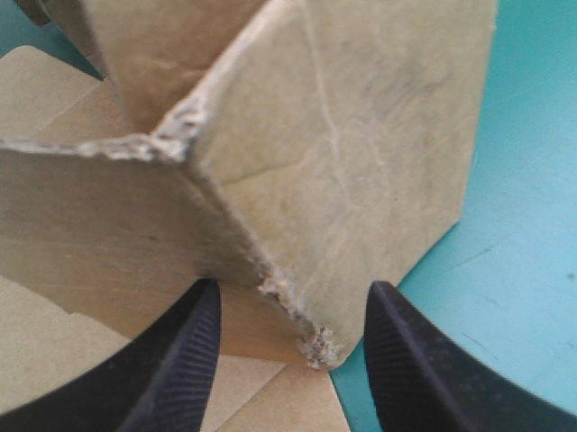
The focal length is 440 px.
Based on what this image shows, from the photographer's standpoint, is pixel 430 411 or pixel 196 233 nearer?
pixel 430 411

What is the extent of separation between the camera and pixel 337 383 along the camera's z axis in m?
0.223

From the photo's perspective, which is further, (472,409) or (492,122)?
(492,122)

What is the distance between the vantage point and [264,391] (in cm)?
23.2

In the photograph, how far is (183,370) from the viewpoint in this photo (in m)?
0.086

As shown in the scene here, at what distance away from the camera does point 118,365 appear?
0.252 feet

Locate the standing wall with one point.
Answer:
(315, 346)

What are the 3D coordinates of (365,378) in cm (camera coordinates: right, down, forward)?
(3.8, 9.1, 22.1)

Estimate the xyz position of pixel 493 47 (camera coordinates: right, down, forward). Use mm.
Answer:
(133, -95, 290)

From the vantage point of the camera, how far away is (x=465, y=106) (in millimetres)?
165

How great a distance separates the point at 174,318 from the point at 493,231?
0.197m

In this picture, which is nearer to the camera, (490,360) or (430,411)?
(430,411)

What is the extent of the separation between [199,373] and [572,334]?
0.190 m

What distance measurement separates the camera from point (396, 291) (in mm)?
112

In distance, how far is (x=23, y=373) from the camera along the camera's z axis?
0.268 metres

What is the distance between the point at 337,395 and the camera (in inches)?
8.75

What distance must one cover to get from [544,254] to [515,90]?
0.104 meters

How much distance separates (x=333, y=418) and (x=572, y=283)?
0.134m
